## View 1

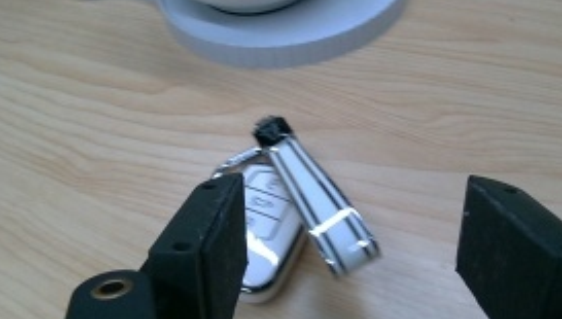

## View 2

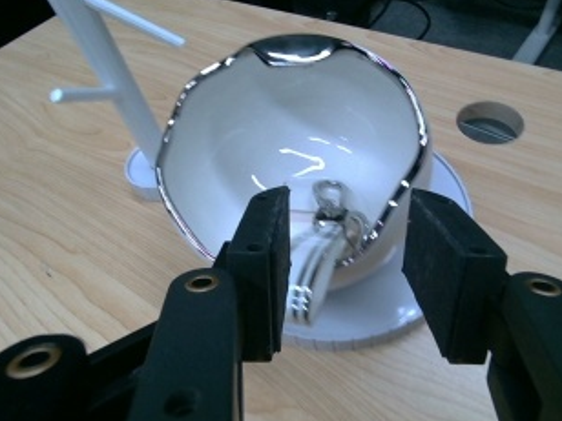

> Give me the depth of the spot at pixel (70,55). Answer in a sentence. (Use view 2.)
The spot at pixel (70,55) sits about 46.5 centimetres away.
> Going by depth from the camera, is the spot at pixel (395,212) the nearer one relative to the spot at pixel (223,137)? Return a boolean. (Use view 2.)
true
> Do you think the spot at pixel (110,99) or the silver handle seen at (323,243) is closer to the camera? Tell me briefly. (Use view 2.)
Going with the silver handle seen at (323,243).
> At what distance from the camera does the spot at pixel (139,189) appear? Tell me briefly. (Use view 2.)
Around 30.2 centimetres.
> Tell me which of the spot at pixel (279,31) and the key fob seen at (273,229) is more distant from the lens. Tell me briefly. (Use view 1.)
Probably the spot at pixel (279,31).
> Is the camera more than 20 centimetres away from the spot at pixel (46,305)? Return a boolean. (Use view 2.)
true
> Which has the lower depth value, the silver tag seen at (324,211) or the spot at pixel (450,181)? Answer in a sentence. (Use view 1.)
Pretty sure it's the silver tag seen at (324,211).
